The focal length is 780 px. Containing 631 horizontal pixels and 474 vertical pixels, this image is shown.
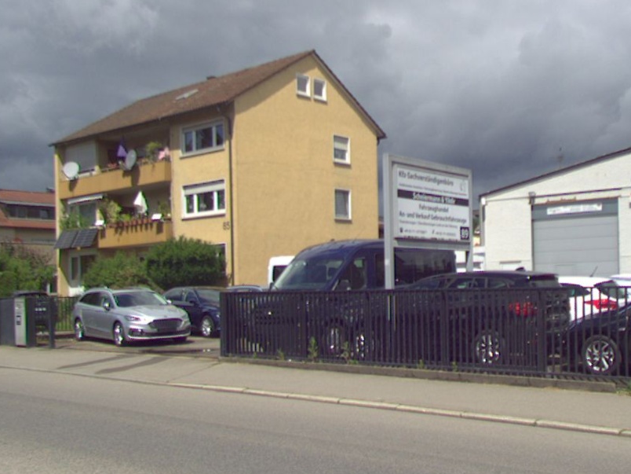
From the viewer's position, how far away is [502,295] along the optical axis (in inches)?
454

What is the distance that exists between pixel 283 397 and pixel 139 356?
7.51 meters

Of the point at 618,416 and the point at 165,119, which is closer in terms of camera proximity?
the point at 618,416

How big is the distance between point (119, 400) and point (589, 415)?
6.57m

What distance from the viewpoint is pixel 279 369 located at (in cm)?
1429

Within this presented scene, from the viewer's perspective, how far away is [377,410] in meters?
10.0

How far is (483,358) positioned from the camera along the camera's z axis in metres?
12.8

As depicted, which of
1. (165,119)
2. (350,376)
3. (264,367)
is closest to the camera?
(350,376)

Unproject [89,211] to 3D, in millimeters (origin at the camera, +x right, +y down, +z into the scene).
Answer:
(-11888, -1260, 43082)

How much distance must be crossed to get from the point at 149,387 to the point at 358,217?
2747 centimetres

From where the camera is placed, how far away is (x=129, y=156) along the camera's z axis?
1509 inches

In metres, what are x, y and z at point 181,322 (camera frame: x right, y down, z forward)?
(-3.43, 2.17, 20.66)

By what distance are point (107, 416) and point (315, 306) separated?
504 cm

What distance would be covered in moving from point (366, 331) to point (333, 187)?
1010 inches

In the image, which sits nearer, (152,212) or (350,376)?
(350,376)

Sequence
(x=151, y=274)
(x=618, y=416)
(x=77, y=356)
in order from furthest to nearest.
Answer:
(x=151, y=274) > (x=77, y=356) > (x=618, y=416)

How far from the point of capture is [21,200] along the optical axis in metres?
72.1

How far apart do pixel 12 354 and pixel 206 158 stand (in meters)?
16.9

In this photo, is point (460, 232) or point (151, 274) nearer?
point (460, 232)

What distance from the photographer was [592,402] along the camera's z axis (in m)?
9.41

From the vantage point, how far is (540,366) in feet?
36.2

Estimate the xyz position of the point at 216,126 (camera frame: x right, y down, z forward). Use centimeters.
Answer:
(-430, -469, 3534)

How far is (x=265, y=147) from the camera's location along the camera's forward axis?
117 feet
